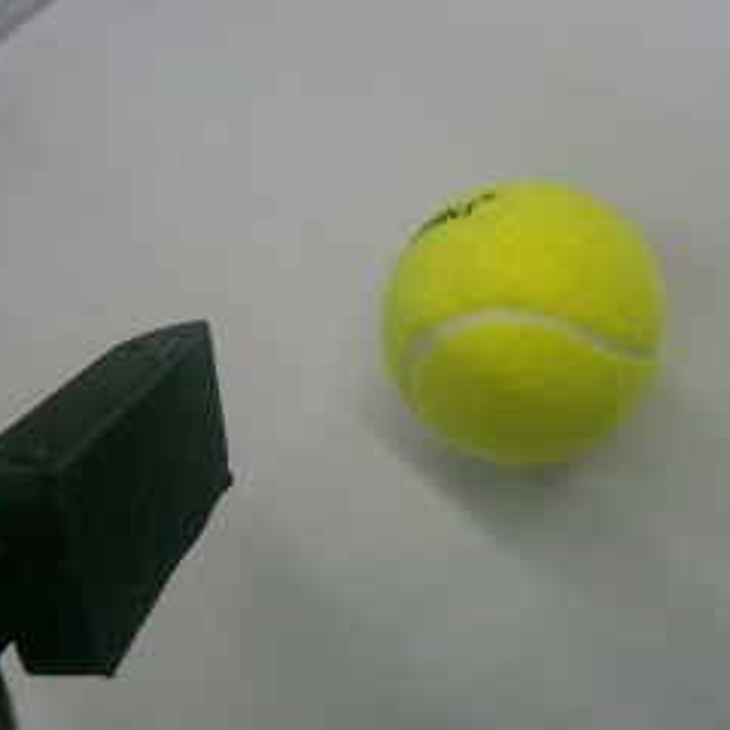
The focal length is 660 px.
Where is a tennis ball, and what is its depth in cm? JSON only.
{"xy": [524, 308], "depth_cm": 12.9}
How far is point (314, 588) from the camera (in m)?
0.17
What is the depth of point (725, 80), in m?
0.22
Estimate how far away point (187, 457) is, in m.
0.09
